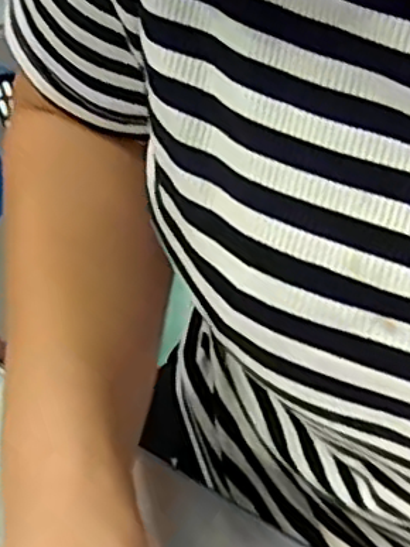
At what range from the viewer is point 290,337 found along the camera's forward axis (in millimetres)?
228

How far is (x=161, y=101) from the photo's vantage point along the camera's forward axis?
236 mm

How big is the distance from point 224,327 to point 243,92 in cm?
7.1

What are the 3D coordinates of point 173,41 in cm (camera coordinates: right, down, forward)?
(-0.9, -6.4, 22.5)

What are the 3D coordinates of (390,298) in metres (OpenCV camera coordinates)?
(0.047, 0.006, 0.210)

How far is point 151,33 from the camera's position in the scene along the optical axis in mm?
229

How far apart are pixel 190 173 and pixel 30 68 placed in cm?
12.5

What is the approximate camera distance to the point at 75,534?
0.230 m

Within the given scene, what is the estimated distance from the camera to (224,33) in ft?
0.701

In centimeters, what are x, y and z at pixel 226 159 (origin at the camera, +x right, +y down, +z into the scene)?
(0.6, -3.2, 22.6)

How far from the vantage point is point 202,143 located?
230 mm

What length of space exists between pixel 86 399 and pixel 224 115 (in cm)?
9.6

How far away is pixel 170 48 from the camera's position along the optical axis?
8.96 inches

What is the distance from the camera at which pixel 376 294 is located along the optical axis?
211 mm

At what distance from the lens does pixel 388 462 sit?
0.257 metres
